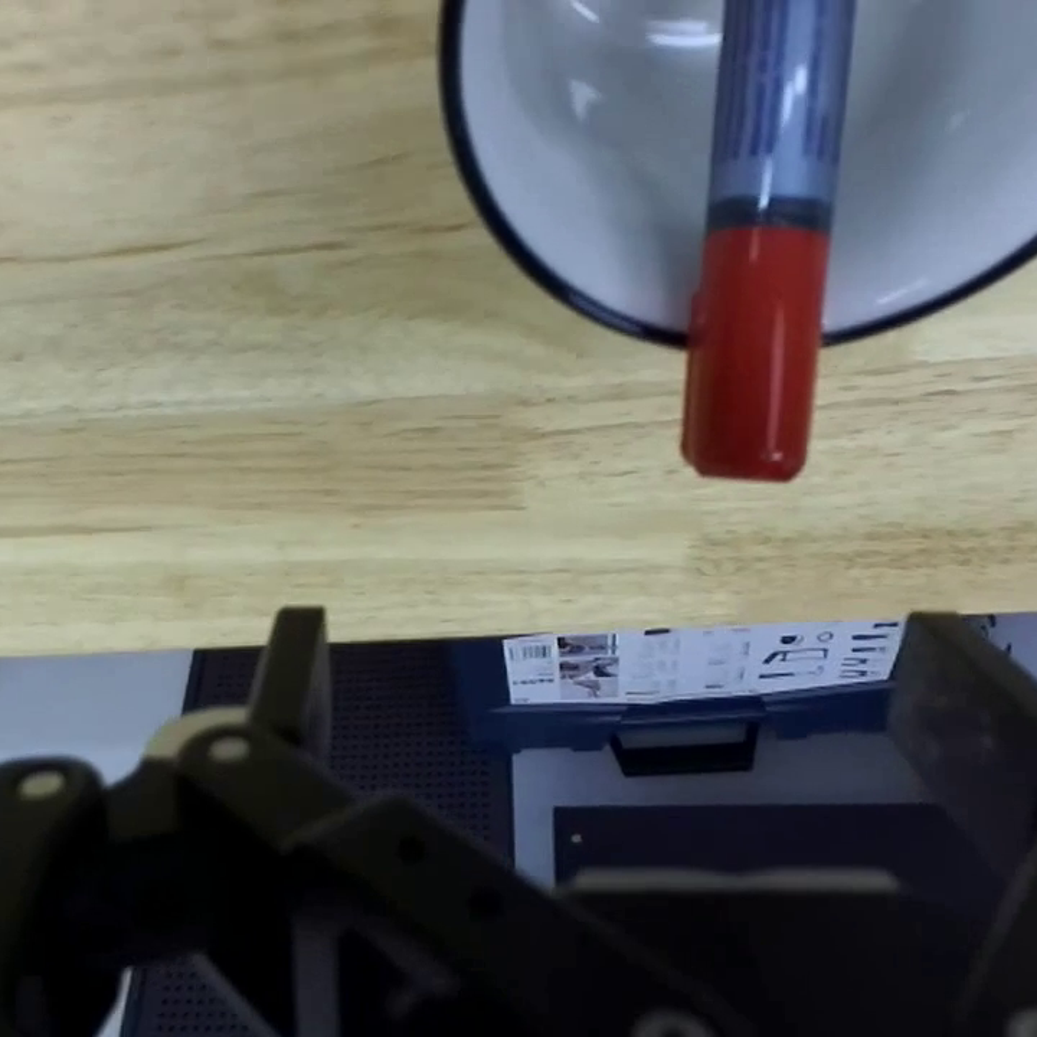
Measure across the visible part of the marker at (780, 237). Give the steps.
Actual size ≈ 1.6 cm
Endpoints: (706, 230), (828, 243)
Apparent size = √((828 - 706)² + (243 - 230)²) = 123 px
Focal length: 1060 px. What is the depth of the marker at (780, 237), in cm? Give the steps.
Depth = focal length × actual size / apparent size = 1060 × 1.6 / 123 = 13.8 cm
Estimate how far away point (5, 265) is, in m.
0.266
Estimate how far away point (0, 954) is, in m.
0.085
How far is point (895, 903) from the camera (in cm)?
9.5
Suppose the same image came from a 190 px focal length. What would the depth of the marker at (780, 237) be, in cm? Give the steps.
Depth = focal length × actual size / apparent size = 190 × 1.6 / 123 = 2.5 cm
